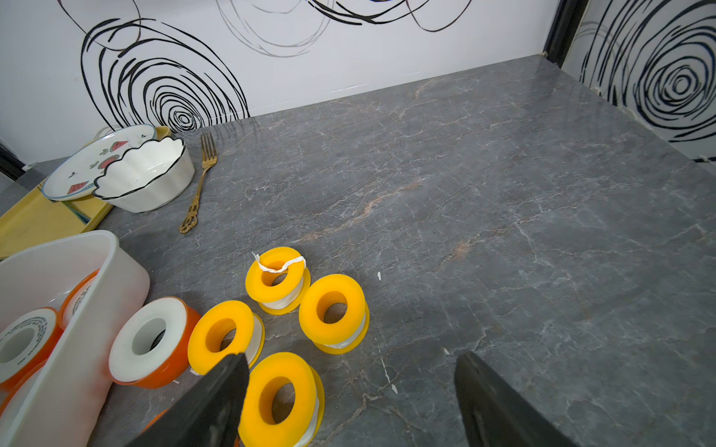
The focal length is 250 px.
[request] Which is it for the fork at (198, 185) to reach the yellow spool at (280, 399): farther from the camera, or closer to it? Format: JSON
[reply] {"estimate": "closer"}
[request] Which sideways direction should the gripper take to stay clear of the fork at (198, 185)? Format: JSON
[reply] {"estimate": "right"}
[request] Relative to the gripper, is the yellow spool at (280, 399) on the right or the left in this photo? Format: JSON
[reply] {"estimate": "left"}
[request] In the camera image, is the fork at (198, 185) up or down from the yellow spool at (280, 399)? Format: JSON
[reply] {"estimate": "up"}
